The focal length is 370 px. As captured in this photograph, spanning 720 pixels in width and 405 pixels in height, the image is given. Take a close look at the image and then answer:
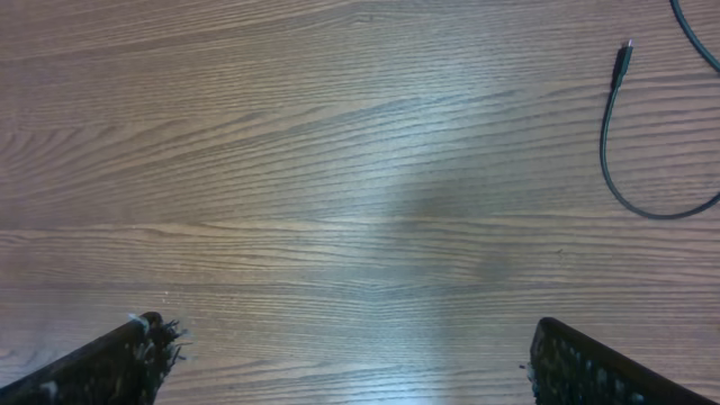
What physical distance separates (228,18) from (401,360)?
41.7cm

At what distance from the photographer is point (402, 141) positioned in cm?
37.5

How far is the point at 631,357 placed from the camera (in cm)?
35.5

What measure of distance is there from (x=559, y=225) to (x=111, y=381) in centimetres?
37.7

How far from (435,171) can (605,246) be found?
17.8cm

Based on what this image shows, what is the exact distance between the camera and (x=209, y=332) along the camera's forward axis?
434 mm

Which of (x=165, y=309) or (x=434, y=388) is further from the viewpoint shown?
(x=165, y=309)

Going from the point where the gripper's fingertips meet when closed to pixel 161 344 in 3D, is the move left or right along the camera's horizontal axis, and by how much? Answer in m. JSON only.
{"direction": "left", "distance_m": 0.046}

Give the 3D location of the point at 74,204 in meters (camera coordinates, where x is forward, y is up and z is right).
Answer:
(0.450, -0.004, -0.351)

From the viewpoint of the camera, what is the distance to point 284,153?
1.305ft

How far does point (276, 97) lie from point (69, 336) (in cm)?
41.4

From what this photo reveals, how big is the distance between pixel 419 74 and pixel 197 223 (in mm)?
297

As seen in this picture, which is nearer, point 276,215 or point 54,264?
point 276,215

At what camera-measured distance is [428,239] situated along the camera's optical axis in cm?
37.9

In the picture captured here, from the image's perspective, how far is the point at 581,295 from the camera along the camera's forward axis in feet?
1.173

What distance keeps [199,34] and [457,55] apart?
0.280 metres

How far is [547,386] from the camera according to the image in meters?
0.088

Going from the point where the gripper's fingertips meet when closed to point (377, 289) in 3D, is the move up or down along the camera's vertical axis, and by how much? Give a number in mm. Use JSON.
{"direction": "down", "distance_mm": 61}

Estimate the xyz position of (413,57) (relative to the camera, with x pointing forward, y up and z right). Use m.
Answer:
(0.366, 0.143, 0.057)

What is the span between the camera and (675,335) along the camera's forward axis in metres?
0.346

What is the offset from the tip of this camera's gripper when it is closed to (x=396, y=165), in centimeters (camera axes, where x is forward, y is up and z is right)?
(28.3, 7.1, 4.1)

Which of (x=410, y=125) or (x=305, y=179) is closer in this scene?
(x=410, y=125)

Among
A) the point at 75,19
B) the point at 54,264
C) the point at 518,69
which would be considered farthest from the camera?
the point at 54,264

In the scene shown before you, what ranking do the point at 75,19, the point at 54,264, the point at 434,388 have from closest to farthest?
the point at 434,388, the point at 75,19, the point at 54,264

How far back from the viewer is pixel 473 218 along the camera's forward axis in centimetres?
36.9

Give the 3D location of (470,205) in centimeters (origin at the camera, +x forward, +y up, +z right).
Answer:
(36.8, -0.4, 11.5)

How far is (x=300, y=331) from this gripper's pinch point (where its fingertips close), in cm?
34.3
